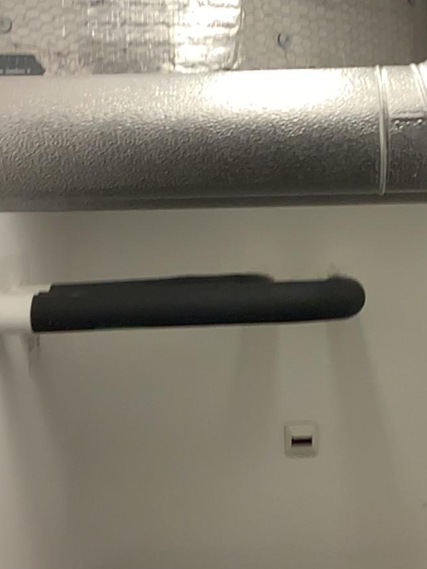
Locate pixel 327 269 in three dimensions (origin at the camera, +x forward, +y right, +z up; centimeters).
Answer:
(278, 30, 4)

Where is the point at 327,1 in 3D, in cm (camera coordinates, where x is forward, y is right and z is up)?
(209, 23, 57)

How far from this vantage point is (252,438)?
2797 mm

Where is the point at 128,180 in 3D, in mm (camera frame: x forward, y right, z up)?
(1213, -97, 119)

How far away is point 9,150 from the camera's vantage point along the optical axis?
117 centimetres

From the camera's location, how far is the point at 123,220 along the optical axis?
277 centimetres

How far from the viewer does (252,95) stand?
3.85ft

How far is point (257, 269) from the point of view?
2.79m

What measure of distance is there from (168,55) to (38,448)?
101 centimetres

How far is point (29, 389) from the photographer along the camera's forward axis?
7.92ft

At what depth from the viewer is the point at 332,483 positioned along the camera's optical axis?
2.79 metres

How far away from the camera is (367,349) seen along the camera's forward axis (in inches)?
109

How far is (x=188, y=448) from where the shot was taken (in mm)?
2808
